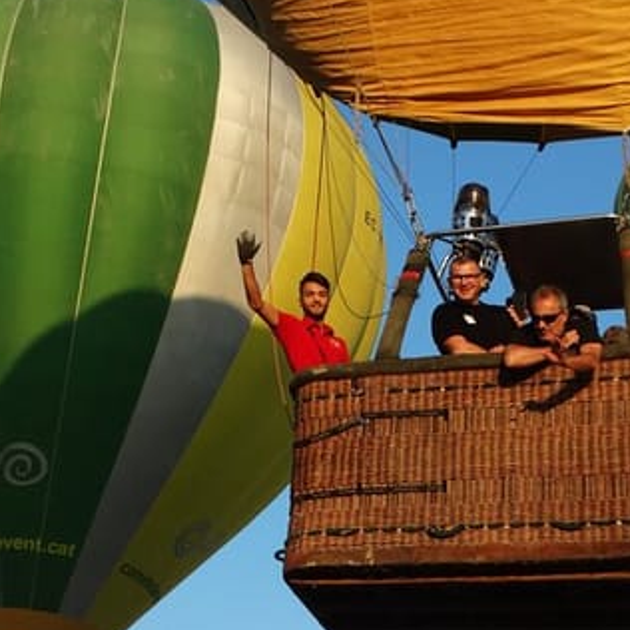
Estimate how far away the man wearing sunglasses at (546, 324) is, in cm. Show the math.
Opposite edges: (502, 349), (601, 349)
True span ≈ 31.0 cm
Span in the image = 601 - 502 = 99 px
Focal length ≈ 2250 px
Distance = focal length * true span / span in the image = 2250 * 31.0 / 99 = 704.5 cm
